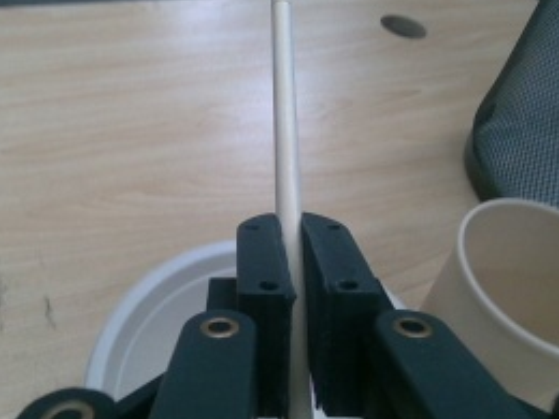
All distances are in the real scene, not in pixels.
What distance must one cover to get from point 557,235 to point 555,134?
0.112 meters

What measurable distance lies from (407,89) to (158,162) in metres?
0.237

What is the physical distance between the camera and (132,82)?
34.4cm

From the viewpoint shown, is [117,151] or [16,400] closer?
[16,400]

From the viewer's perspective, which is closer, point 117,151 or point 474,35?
point 117,151

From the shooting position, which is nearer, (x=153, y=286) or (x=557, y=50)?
(x=153, y=286)

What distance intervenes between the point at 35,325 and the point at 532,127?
307 millimetres

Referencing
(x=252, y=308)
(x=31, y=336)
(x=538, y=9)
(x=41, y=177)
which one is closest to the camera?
(x=252, y=308)

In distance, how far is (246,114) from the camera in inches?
13.64

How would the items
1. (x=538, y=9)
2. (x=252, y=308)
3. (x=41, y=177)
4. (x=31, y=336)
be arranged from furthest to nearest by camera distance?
(x=538, y=9) > (x=41, y=177) > (x=31, y=336) > (x=252, y=308)

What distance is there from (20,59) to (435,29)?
409 millimetres

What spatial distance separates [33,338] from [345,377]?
0.580 feet

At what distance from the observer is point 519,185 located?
309 mm

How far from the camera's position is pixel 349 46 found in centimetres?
45.2

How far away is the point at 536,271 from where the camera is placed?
0.217 metres

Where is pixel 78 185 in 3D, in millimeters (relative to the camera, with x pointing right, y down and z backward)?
(-119, -14, -266)

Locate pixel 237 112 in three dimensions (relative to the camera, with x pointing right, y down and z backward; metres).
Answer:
(-0.032, -0.071, -0.346)

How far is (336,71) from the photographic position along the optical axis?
1.358 feet

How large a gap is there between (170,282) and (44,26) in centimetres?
29.9

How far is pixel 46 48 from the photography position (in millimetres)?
353

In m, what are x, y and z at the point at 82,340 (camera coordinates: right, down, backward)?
(-0.091, 0.061, -0.206)

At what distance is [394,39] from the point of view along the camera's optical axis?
0.479 m

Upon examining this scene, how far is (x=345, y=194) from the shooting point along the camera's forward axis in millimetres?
310
